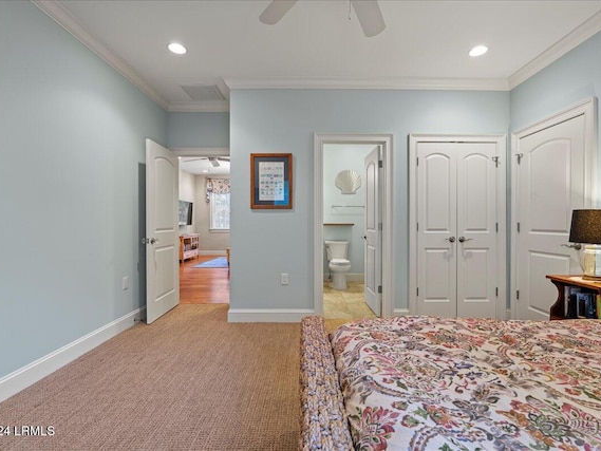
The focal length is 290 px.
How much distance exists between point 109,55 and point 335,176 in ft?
12.0

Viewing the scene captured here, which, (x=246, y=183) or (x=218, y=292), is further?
(x=218, y=292)

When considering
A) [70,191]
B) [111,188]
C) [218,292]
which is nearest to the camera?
[70,191]

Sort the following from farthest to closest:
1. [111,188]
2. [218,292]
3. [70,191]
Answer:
[218,292]
[111,188]
[70,191]

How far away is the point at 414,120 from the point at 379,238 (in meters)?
1.35

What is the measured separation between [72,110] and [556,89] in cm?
410

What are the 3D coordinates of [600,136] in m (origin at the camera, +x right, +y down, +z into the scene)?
(2.27, -0.67, 2.13)

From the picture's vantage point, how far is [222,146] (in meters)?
3.83

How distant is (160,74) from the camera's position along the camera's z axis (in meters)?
3.11

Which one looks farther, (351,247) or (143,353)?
(351,247)

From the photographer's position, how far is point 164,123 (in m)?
3.82

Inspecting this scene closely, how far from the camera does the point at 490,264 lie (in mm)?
3139

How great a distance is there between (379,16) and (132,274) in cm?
320

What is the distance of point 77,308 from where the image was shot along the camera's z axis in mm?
2401

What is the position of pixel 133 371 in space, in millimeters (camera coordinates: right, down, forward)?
(-1228, 1074, 2176)

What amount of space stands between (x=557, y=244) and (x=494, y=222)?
25.6 inches

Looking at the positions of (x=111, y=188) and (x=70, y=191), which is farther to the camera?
(x=111, y=188)

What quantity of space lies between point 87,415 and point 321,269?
85.6 inches

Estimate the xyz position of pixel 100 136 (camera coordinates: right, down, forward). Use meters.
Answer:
(-1.80, -0.80, 2.67)

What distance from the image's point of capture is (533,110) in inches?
110

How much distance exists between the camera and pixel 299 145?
320 centimetres

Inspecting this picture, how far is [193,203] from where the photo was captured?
30.1ft

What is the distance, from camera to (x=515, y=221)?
9.88ft
